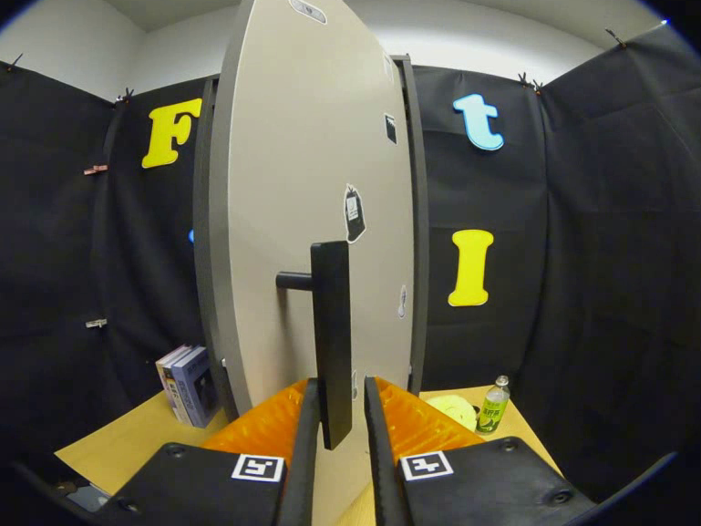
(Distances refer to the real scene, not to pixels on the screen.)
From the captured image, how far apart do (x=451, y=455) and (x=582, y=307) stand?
41.65 inches

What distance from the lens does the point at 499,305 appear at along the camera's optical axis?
3.285 ft

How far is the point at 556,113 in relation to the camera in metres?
0.809

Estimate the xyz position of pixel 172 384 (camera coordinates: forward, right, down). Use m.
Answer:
(0.580, -0.431, 0.346)

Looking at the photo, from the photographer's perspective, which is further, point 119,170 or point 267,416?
point 119,170

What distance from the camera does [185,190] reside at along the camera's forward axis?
87.2 cm

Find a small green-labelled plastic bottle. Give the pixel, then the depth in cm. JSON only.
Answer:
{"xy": [491, 404], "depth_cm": 57.0}

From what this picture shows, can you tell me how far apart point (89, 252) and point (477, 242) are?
1432 mm

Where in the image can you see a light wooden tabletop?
[135,441]

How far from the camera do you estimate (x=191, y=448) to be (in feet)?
0.207

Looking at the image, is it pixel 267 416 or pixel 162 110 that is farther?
pixel 162 110

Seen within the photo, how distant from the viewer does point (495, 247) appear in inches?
38.53

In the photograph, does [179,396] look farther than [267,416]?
Yes

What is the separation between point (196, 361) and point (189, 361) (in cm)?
3.3

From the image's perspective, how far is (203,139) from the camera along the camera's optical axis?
41.8 cm

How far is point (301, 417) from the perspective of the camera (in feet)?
0.339

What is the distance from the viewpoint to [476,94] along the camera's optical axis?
0.907 m

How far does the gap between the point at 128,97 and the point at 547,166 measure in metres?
1.779

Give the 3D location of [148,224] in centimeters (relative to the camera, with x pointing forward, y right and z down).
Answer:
(86.9, -71.0, -14.9)
